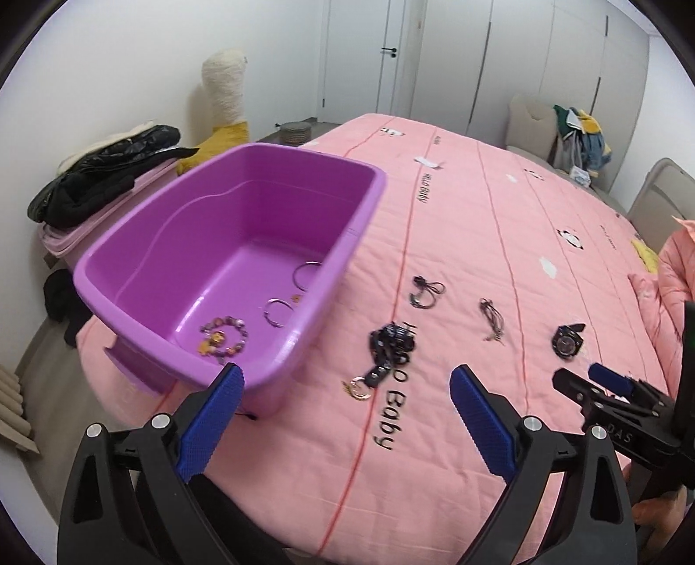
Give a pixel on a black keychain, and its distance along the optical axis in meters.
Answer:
[386,344], 0.364 meters

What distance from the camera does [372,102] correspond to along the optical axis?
2.45 m

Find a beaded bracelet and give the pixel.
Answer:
(225, 338)

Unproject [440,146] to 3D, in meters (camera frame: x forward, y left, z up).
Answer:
(1.037, -0.410, 0.609)

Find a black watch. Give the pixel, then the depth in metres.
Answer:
(566, 341), 0.364 metres

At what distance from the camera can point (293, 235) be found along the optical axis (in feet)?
1.58

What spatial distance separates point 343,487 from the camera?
9.23 inches

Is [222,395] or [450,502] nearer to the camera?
[222,395]

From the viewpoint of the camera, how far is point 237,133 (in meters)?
1.38

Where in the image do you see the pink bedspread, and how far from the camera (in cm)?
[479,217], 65.5 cm

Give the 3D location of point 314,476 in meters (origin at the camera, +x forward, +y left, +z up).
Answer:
(0.240, 0.037, -0.214)

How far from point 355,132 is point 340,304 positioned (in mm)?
919

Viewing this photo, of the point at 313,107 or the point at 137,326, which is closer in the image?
the point at 137,326

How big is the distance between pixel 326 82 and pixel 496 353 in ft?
10.39

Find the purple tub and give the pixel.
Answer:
(373, 183)

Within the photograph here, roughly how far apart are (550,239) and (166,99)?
6.550ft

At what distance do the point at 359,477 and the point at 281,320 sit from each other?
9.38 inches

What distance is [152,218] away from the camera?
0.26 meters

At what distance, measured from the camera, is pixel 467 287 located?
1.539 ft

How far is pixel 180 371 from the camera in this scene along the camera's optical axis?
13.0 cm

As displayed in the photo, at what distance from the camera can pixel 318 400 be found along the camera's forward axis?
1.008ft

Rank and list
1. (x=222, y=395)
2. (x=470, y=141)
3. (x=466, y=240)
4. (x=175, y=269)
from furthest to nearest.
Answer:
(x=470, y=141) → (x=466, y=240) → (x=175, y=269) → (x=222, y=395)
